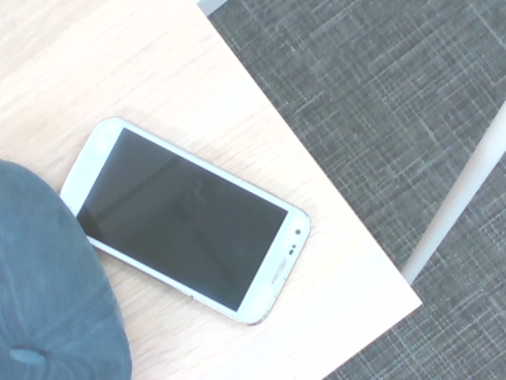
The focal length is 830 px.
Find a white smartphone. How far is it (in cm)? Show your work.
Position in the image: (188, 220)
Edges: (74, 164), (289, 275)
Apparent size = sqrt((289 - 74)^2 + (275 - 164)^2) = 242 px
Physical size: about 12.7 cm
Distance from the camera = focal length * physical size / apparent size = 830 * 12.7 / 242 = 43.6 cm
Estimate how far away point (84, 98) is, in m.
0.45
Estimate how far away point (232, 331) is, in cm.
43.8
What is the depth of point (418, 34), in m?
1.28
